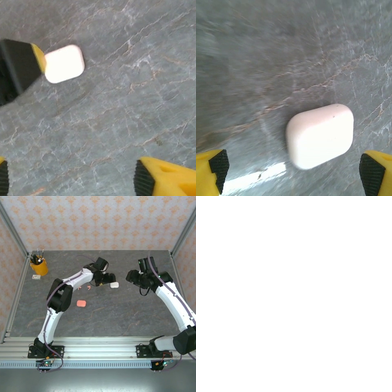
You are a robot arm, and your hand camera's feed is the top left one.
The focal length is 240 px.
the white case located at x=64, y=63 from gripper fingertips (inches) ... 9.1
